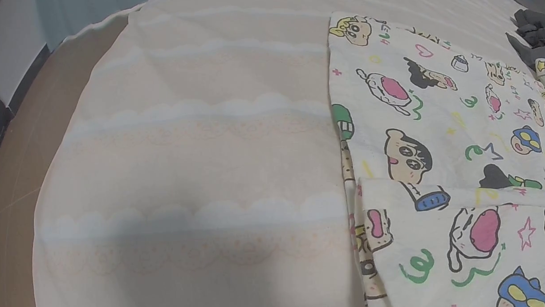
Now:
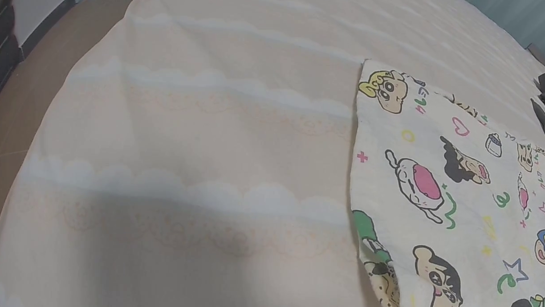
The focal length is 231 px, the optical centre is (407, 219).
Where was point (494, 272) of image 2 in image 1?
[461, 146]
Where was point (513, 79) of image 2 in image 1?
[485, 18]
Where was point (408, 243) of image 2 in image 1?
[381, 126]
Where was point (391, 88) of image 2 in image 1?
[357, 29]
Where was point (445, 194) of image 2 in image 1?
[412, 96]
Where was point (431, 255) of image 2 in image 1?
[402, 135]
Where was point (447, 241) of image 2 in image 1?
[416, 127]
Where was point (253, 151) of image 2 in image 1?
[255, 79]
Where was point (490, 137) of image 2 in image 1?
[455, 58]
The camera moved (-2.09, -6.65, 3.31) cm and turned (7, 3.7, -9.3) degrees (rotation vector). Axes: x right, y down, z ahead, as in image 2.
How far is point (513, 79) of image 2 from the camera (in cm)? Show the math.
In image 1: (485, 18)
Lens distortion: too large to triangulate
Depth ≈ 46.6 cm
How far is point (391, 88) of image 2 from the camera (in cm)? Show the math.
In image 1: (357, 29)
Lens distortion: too large to triangulate
Depth ≈ 18.1 cm
